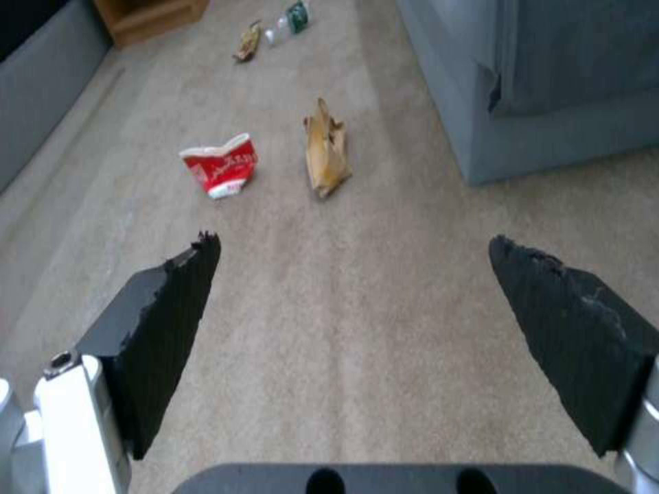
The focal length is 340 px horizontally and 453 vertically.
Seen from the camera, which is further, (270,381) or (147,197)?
(147,197)

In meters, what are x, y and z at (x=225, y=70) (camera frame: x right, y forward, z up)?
(-0.349, 1.114, 0.450)

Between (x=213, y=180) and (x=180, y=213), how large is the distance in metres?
0.094

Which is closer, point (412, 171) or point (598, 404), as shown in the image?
point (598, 404)

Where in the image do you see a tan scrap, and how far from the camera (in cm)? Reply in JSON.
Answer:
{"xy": [325, 147], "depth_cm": 65.1}

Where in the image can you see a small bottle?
[292, 17]

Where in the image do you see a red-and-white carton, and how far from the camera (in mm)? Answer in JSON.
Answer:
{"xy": [221, 165], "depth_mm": 712}

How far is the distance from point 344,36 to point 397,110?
0.394 meters

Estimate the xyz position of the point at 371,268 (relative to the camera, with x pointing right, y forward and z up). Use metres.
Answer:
(0.067, 0.537, -0.024)

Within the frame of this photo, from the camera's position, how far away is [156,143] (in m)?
0.947

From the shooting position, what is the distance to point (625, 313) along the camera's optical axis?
0.262ft

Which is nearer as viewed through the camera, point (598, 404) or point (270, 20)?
point (598, 404)

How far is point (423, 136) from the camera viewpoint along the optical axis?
0.683 m

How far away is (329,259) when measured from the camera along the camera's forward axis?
56.8 centimetres

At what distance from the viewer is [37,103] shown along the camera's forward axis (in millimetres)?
1132

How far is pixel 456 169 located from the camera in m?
0.610

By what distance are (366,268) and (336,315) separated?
79 mm

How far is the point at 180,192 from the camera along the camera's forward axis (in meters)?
0.785

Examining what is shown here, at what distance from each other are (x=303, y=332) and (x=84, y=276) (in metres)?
0.518

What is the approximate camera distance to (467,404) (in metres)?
0.397

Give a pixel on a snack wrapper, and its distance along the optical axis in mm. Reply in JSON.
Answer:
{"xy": [249, 42], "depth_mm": 1174}
